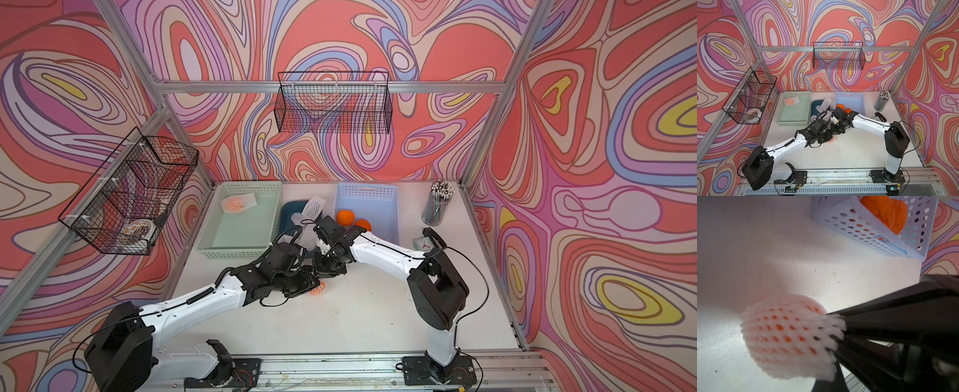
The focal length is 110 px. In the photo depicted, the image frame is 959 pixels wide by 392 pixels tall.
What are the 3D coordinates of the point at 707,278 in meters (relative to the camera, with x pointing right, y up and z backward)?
(-0.110, 0.014, -0.105)

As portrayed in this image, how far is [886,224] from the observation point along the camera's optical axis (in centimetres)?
16.6

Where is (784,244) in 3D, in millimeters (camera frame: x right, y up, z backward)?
(-53, 58, -140)

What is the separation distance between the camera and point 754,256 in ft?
0.406

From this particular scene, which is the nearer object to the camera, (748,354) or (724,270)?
(724,270)

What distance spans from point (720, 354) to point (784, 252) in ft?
0.411

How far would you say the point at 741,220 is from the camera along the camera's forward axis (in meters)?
0.112

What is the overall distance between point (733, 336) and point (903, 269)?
1.509 feet

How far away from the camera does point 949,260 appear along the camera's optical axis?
0.475 m

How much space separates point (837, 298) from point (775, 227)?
138mm

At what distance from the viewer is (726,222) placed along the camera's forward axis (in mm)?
106

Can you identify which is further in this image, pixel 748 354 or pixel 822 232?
pixel 822 232

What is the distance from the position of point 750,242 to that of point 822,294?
0.370 feet

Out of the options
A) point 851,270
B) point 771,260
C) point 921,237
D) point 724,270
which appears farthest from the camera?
point 921,237

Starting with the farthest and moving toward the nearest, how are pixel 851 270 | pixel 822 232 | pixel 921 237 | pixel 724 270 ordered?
1. pixel 921 237
2. pixel 851 270
3. pixel 822 232
4. pixel 724 270

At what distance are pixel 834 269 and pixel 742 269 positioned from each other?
0.419ft

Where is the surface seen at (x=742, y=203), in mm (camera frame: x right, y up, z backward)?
(-83, 82, -110)

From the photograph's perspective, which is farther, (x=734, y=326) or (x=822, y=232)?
(x=822, y=232)

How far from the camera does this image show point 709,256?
0.339 feet

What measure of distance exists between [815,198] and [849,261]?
108 mm

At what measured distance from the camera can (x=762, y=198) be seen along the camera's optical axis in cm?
11.9

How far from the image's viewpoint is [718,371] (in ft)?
0.405

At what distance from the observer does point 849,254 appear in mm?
212
